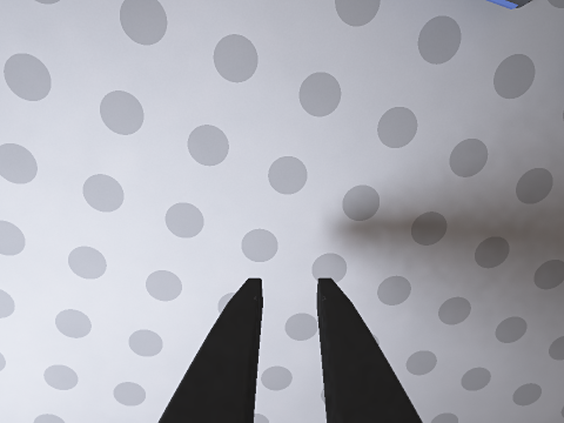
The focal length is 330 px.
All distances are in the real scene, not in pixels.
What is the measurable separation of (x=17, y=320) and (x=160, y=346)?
0.080 m

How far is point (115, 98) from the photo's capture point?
0.508 ft

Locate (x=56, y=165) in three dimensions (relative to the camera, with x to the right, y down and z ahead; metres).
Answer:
(-0.109, -0.023, 0.164)

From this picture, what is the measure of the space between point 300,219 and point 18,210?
143mm

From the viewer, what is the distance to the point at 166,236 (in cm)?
17.8

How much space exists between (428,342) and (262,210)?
0.134m

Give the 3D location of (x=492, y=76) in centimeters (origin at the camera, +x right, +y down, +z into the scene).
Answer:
(10.0, -6.4, 15.6)

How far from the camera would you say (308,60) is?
0.498 feet

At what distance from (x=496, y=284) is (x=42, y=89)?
25.7 centimetres

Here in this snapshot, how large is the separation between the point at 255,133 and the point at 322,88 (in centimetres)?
3.8

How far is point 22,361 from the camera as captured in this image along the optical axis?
0.661ft

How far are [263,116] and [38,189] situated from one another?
11.7 centimetres

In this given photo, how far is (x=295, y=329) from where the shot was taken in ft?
0.656

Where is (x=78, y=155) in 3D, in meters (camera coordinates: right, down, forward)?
(-0.098, -0.027, 0.163)

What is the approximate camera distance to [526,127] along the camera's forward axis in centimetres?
16.4

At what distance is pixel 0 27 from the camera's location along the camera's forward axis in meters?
0.145

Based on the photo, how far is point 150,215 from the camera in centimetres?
17.4

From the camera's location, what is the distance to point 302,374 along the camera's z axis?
0.211 meters
